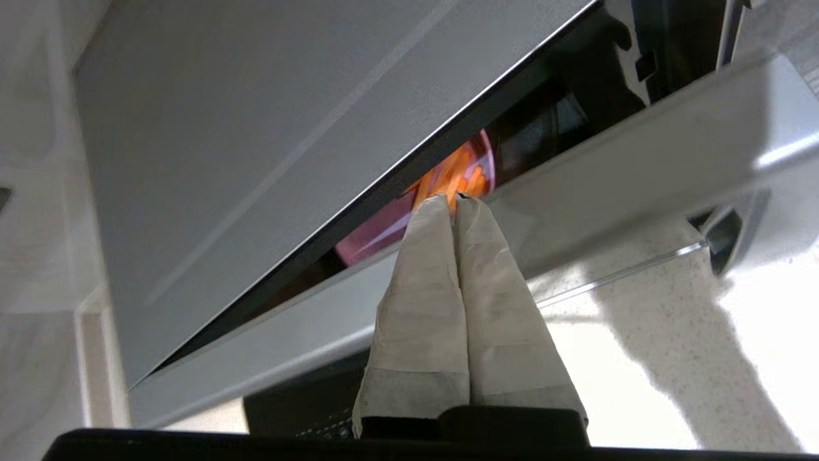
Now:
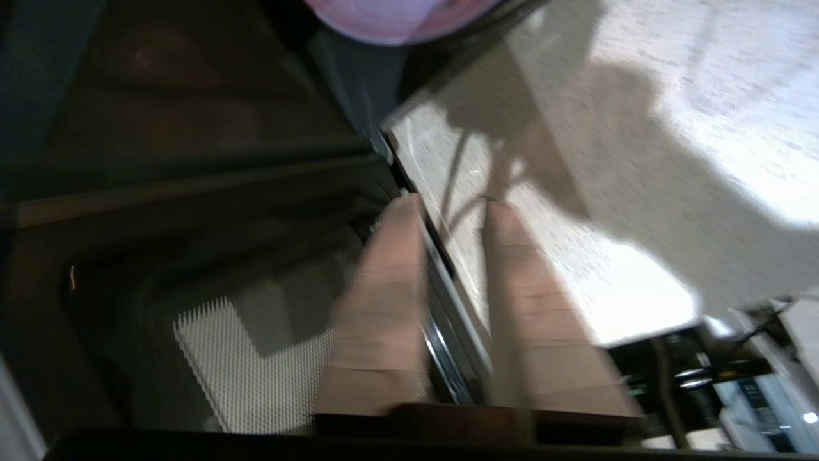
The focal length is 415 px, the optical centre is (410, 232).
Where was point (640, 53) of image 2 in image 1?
[551, 310]
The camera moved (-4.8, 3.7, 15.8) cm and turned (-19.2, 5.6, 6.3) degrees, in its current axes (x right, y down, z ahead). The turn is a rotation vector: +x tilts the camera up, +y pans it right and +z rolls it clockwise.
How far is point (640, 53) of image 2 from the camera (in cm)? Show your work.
Same point in image 1: (551, 310)
Lens distortion: small
Corrected for the turn = (551, 310) rotated by (19.2, -5.6, -6.3) degrees = (507, 156)
Shift in x = 507 - 640 = -133 px
Pixels from centre = 507 - 410 = 97 px
Depth = (focal length · move right - pixels from centre · move ahead) / shift = (415 · (-4.8) - 97 · 15.8) / (-133) = (-1992 - 1532.6) / (-133) = -3524.6 / (-133) = 26.5 cm
